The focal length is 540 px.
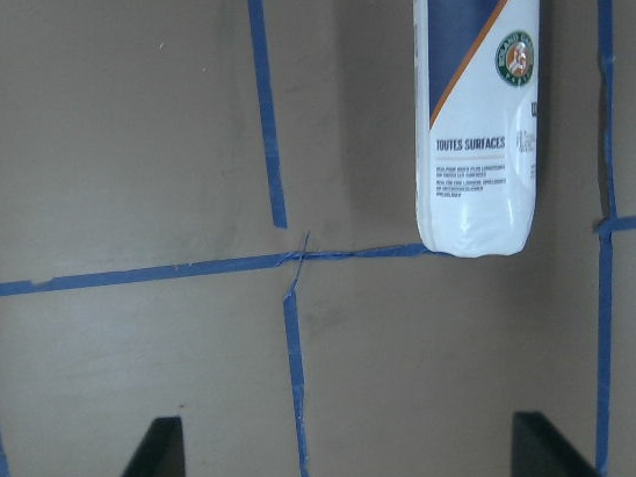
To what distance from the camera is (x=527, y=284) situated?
1.351 feet

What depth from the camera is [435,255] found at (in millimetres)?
405

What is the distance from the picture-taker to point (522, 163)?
12.70 inches

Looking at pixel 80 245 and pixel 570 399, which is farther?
pixel 570 399

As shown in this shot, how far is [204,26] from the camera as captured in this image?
0.366m

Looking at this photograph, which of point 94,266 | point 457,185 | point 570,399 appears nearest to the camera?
point 457,185

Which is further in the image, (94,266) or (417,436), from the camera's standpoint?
(417,436)

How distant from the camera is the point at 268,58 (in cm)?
37.2

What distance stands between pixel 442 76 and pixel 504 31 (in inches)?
1.58

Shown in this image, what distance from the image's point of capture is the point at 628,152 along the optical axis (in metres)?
0.393

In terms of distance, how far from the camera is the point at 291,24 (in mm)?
368

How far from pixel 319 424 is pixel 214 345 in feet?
0.346

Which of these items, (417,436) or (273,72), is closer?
(273,72)

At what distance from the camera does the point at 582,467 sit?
0.386 ft

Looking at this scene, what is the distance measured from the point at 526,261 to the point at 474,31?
0.596 feet

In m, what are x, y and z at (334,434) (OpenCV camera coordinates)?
(0.013, 0.156, 0.432)

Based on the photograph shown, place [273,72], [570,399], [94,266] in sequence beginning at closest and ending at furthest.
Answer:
[273,72], [94,266], [570,399]

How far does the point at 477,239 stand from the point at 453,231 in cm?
1.5

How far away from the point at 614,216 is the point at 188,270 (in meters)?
0.318

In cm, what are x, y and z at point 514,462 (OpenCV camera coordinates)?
(5.3, 6.0, 14.7)

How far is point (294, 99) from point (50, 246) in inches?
8.25

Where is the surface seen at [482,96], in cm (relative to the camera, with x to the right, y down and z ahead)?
(9.5, -8.2, 31.3)

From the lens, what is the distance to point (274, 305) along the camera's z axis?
409 mm
